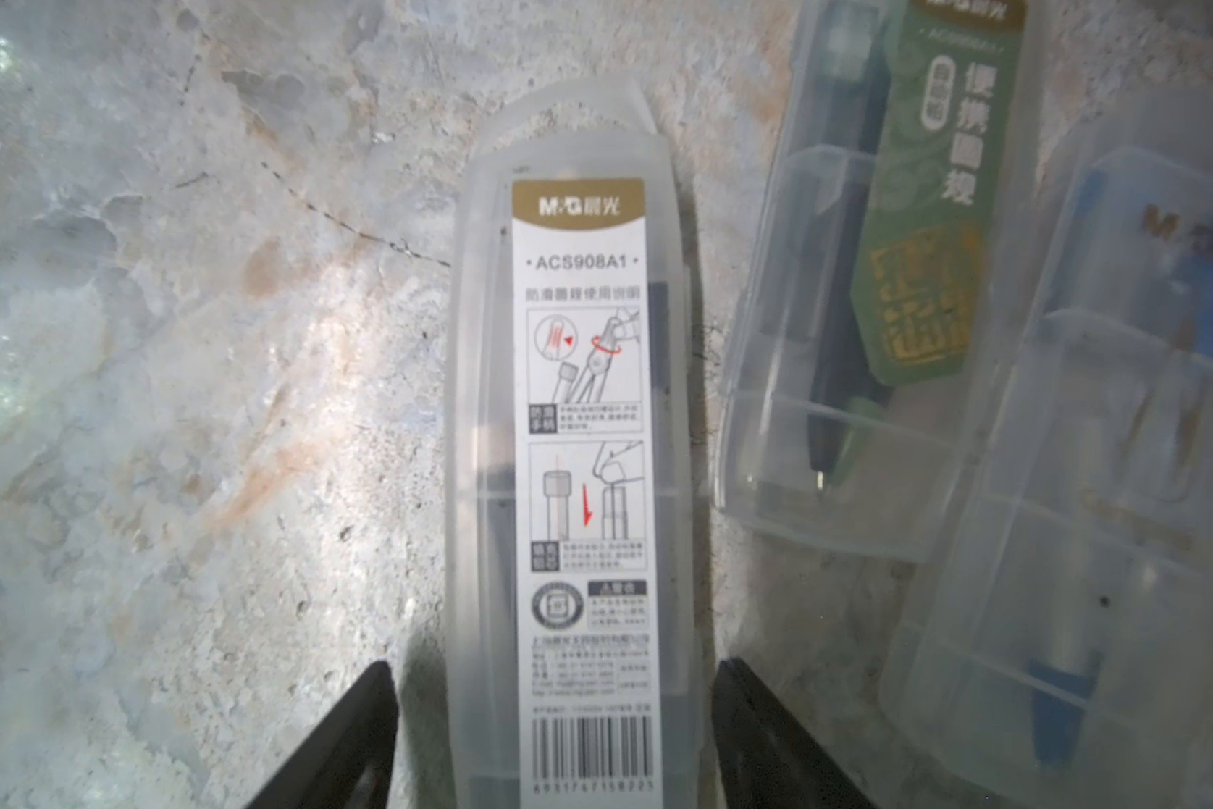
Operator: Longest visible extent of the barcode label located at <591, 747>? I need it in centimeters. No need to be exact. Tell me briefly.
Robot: The object referred to as the barcode label located at <591, 747> is roughly 2 cm long.
